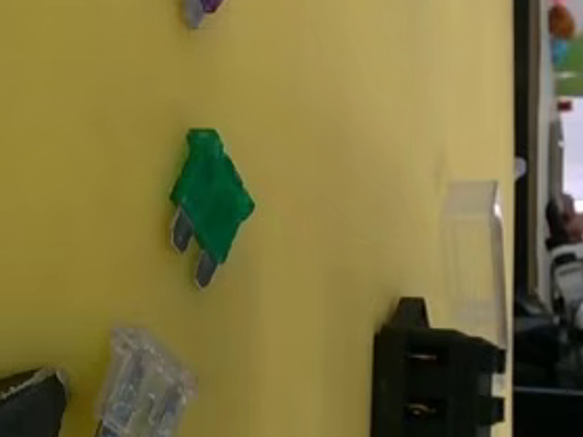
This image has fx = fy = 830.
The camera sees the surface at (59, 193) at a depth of 9.5 centimeters.
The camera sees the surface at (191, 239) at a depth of 12.5 centimeters.
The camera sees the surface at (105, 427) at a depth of 9.9 centimeters.
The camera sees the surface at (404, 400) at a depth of 22.5 centimeters.
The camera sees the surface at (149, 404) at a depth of 10.9 centimeters.
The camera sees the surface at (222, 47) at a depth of 13.9 centimeters.
